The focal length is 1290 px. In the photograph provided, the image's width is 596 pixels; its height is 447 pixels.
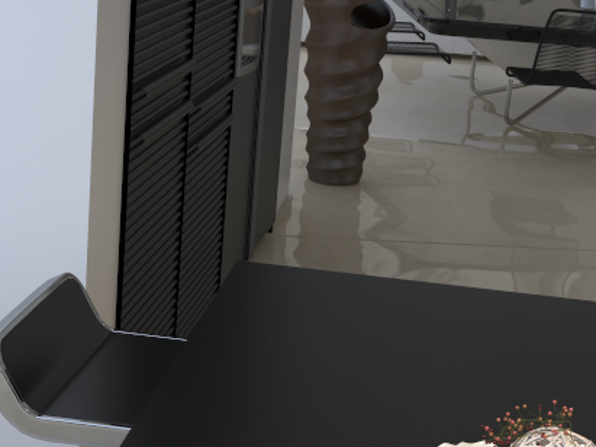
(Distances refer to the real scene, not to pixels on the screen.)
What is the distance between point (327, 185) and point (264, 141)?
1.38 metres

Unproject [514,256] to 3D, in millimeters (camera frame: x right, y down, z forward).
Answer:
(947, 144, 5587)

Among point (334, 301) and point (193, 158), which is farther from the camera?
point (193, 158)

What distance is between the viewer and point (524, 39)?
24.4 ft

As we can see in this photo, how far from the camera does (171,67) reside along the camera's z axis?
3.64 meters

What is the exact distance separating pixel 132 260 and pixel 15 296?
0.40m

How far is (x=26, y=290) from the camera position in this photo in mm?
3149

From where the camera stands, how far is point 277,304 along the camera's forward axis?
2.34m

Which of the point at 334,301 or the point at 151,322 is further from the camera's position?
the point at 151,322

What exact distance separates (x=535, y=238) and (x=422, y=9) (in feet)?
7.34

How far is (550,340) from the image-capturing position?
2259 mm

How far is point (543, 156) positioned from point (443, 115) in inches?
42.7

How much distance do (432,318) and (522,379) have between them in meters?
0.28

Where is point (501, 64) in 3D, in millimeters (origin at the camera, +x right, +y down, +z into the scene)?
(1265, -991, 7925)

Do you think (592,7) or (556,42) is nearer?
(556,42)

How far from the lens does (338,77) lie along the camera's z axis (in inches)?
247

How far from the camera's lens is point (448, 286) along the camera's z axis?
2500 millimetres

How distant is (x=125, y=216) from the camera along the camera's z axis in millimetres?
3337

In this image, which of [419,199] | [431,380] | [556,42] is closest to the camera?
[431,380]

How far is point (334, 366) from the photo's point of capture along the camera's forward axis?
208 cm

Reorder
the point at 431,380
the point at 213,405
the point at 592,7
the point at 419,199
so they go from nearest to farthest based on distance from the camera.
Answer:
the point at 213,405 → the point at 431,380 → the point at 419,199 → the point at 592,7

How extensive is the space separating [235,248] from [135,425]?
3.02m

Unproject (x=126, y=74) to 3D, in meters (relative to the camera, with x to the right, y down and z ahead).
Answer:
(-0.42, -0.37, 3.22)
